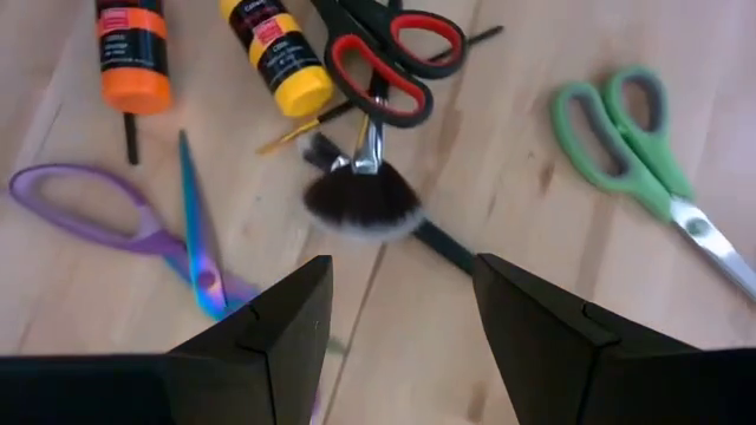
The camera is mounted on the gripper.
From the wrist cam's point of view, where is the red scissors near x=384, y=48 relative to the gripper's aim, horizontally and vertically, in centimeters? left 0.7 / up 6.4
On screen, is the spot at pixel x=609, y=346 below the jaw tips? yes
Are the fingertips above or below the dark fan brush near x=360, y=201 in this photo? below
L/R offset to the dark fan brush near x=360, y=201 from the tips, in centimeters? left 2.0
